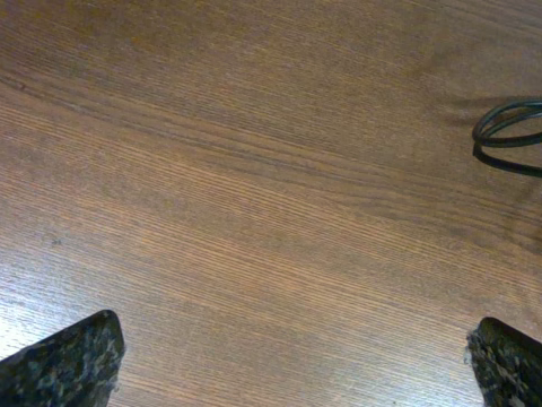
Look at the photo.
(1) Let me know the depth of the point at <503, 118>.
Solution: Roughly 27.1 cm
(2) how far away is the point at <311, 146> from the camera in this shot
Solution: Roughly 27.9 cm
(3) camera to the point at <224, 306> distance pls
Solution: Roughly 27.5 cm
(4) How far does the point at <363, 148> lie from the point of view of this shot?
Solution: Roughly 27.6 cm
